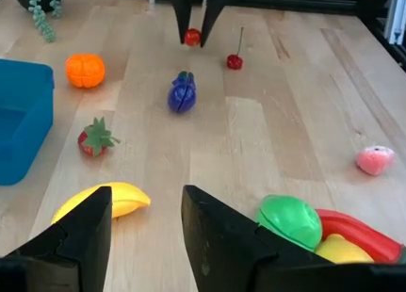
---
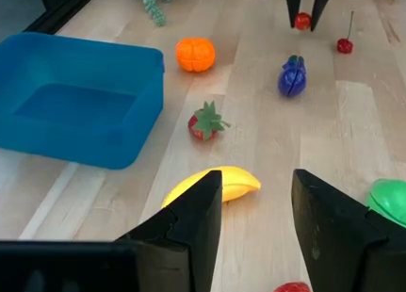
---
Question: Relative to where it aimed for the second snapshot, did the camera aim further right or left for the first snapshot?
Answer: Right.

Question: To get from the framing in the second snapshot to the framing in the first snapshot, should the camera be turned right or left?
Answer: Right.

